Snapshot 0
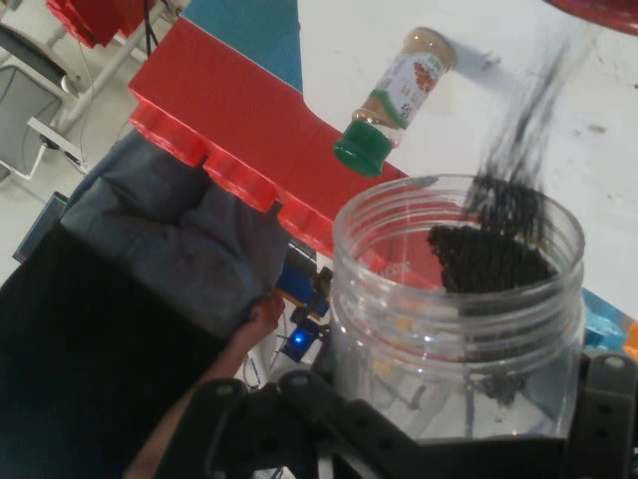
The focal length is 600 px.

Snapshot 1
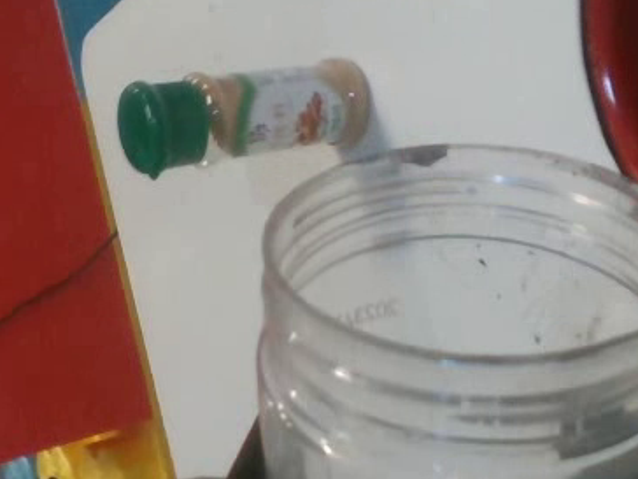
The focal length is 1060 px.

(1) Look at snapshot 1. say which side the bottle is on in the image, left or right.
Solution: left
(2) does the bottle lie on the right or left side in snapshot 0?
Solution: right
